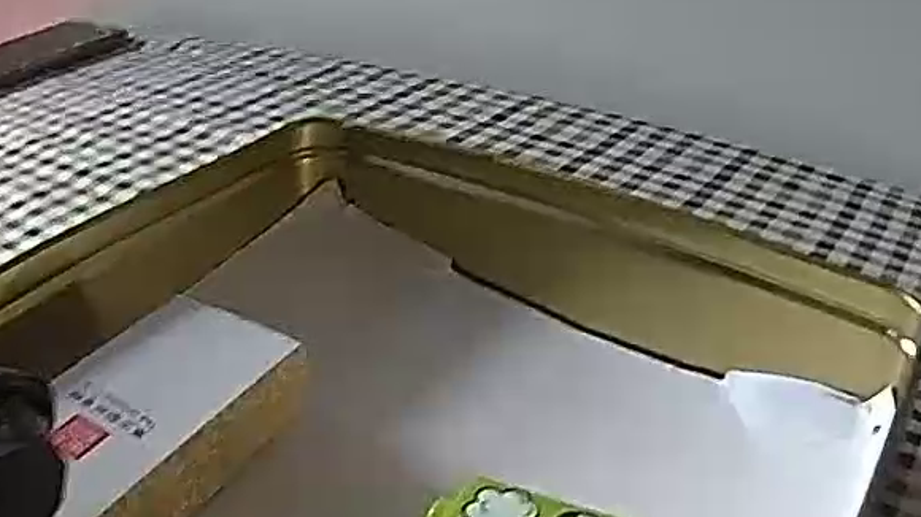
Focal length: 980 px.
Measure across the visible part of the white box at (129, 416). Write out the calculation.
True size ≈ 4.4 cm
Opposite edges: (79, 363), (208, 500)
Apparent size = √((208 − 79)² + (500 − 363)²) = 188 px
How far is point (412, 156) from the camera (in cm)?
28.6
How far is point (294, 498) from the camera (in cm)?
22.3
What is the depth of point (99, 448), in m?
0.196
